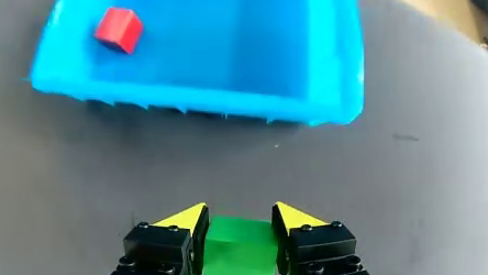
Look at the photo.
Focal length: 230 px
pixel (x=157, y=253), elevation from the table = 119 mm
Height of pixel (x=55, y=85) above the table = 67 mm
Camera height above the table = 191 mm
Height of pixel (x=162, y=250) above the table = 119 mm
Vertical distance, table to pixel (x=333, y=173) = 0 mm
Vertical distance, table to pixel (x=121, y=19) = 33 mm
